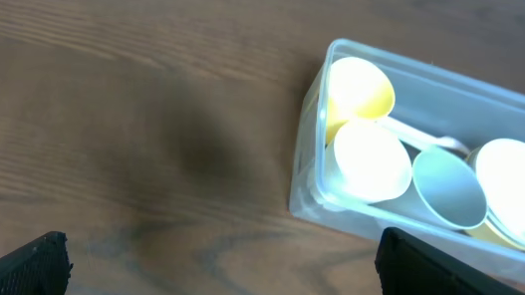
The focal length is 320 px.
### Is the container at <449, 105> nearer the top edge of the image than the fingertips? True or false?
True.

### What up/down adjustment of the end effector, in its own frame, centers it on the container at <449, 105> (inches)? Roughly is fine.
Go 3 inches down.

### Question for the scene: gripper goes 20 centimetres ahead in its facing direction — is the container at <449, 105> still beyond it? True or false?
true

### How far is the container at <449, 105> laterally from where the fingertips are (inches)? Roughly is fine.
11 inches to the right, approximately.

